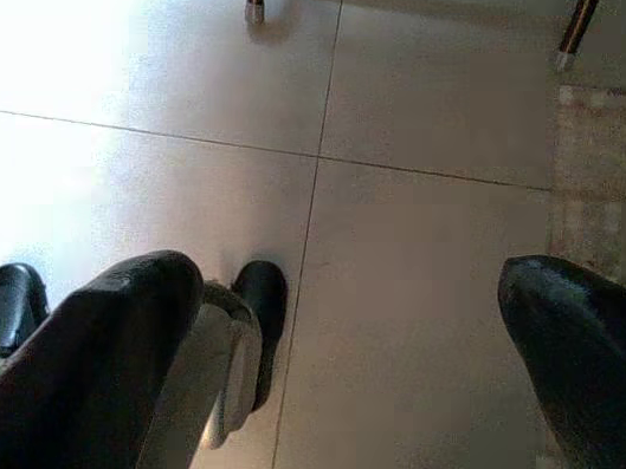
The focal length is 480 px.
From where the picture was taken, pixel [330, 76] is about 62.6 cm away.
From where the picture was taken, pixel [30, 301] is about 61.3 cm away.
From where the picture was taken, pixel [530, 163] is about 62.6 cm away.
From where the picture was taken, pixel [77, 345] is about 6.4 cm away.
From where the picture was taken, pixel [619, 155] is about 62.5 cm away.
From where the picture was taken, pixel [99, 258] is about 62.9 cm away.
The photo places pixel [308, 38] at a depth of 62.6 cm.
